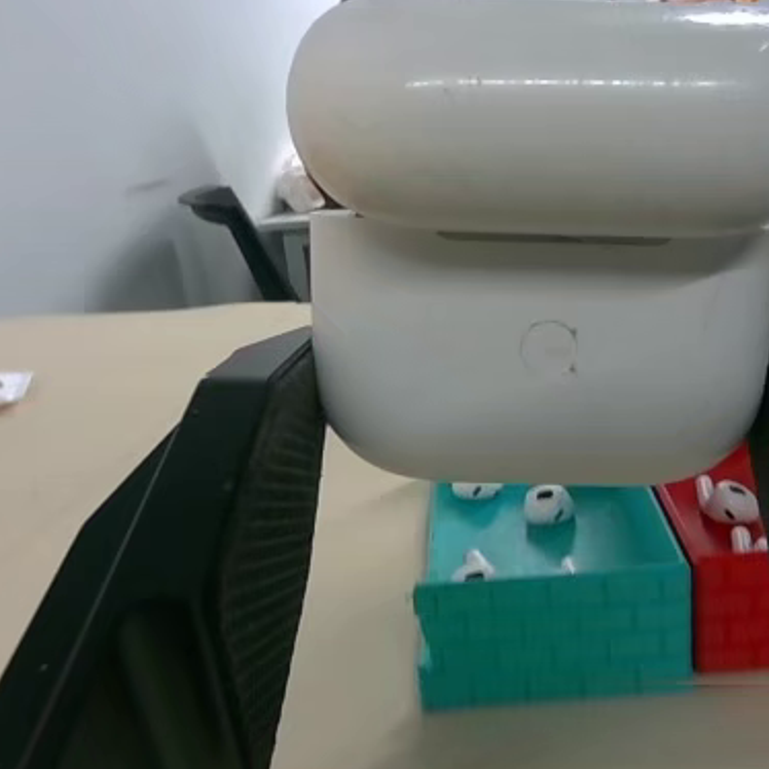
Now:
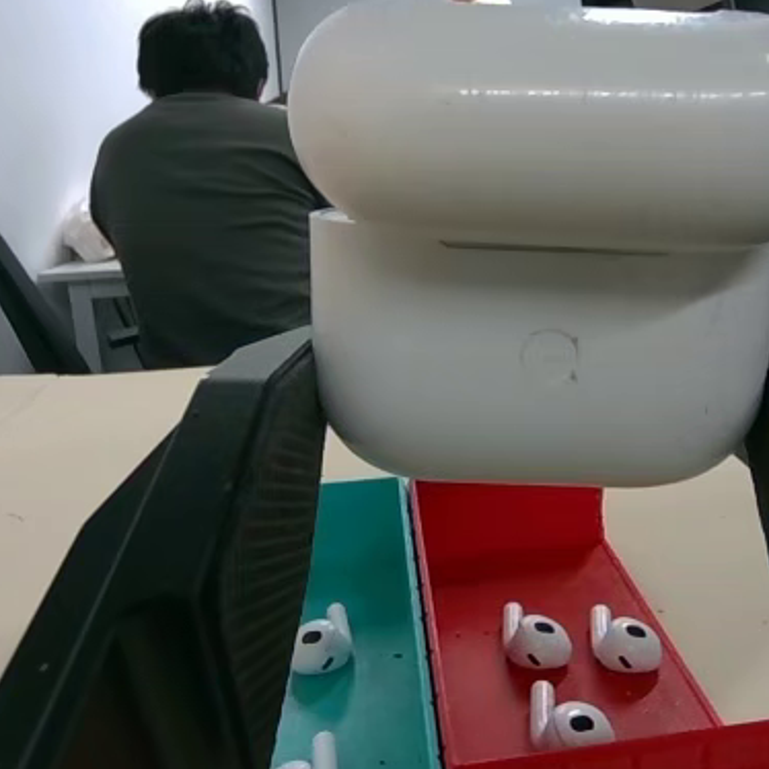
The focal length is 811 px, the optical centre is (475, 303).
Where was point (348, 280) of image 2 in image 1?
moved
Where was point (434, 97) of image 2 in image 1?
moved
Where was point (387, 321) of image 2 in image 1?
moved
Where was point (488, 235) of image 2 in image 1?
moved
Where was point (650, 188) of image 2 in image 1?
moved
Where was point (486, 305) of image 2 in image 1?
moved
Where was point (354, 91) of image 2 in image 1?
moved
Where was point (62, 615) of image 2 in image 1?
on the gripper
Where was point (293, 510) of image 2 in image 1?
on the gripper
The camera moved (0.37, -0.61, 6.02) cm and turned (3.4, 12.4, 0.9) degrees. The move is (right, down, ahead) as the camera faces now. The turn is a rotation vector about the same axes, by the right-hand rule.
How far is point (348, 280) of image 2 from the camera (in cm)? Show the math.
In image 1: it moved, so can't triangulate
Depth by eye ≈ 8.8 cm
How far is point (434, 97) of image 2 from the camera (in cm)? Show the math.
In image 1: it moved, so can't triangulate
Depth by eye ≈ 7.2 cm
